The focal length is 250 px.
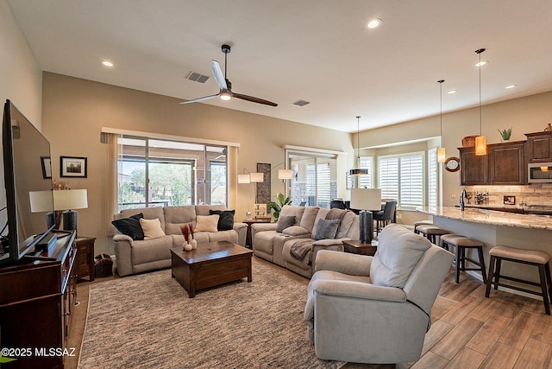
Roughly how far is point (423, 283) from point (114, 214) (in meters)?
4.72

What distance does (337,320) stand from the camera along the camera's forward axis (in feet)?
6.09

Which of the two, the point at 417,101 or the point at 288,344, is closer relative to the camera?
the point at 288,344

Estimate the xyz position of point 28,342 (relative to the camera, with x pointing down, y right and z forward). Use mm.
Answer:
(1061, -1666, 1671)

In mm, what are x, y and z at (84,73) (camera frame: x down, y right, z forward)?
(-1854, -3208, 4176)

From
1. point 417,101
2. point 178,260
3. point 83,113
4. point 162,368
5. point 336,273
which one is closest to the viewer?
point 162,368

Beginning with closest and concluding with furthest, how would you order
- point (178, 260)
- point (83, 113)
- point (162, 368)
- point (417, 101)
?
point (162, 368)
point (178, 260)
point (83, 113)
point (417, 101)

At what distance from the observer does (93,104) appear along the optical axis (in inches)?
175

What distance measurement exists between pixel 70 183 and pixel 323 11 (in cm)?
471

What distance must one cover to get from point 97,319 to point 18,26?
3417 mm

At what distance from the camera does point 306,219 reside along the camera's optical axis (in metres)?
4.52

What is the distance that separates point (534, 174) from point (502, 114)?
146 cm

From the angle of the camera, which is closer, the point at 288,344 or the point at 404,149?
the point at 288,344

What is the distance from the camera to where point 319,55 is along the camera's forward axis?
3531 mm

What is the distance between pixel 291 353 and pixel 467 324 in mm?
1820

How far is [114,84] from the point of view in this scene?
15.1ft

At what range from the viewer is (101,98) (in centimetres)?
452

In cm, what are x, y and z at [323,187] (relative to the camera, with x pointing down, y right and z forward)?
(8, 156, 809)

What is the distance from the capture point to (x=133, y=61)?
3.76m

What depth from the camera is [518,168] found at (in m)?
5.10

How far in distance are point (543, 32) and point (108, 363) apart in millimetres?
5630

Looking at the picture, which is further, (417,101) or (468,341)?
(417,101)

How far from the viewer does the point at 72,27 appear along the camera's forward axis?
2.92 m
